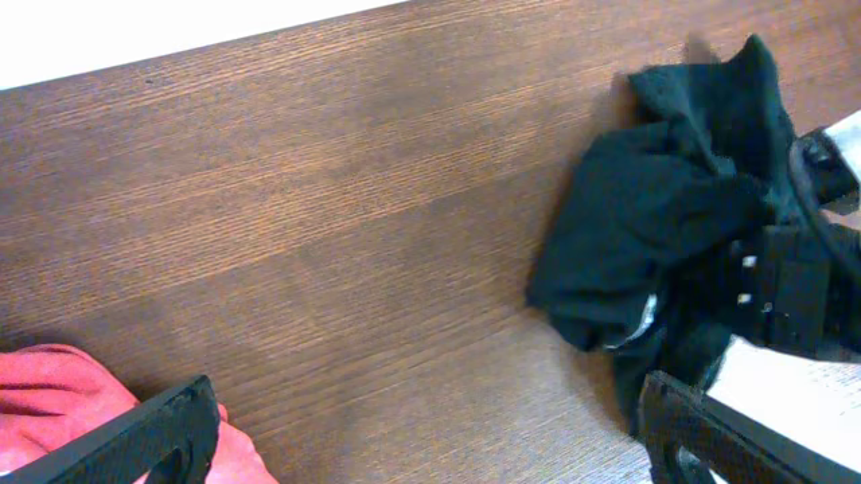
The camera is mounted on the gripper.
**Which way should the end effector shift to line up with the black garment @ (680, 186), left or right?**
That's right.

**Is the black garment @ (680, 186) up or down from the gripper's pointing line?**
Move down.

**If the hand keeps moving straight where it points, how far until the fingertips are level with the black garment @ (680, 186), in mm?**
205 millimeters along the approach axis.

